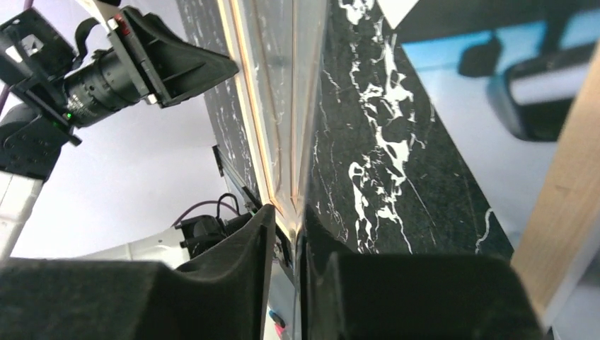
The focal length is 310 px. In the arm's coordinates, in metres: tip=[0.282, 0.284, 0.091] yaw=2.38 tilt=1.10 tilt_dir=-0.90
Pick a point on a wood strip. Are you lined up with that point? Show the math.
Wood strip: at (557, 249)
Where the gripper would land if lowered vertically: (404, 160)
Error right in the picture ≈ 0.080 m
Error up in the picture ≈ 0.031 m, ignoring height (the point only appears below the landing spot because of the viewpoint)
Picture right, in the arm's axes = (cos(yaw), sin(yaw)) = (cos(2.38), sin(2.38)) = (-0.724, 0.690)
Picture up, in the arm's axes = (-sin(yaw), cos(yaw)) = (-0.690, -0.724)
Move = error right · picture right + error up · picture up = 0.080 · (-0.724, 0.690) + 0.031 · (-0.690, -0.724) = (-0.079, 0.033) m
Target = tip + move = (0.282, 0.284) + (-0.079, 0.033) = (0.203, 0.317) m
Length of the move = √((-0.079)² + 0.033²) = 0.086 m
Lined up (within 0.02 m)? 0.086 ≥ 0.02, so no
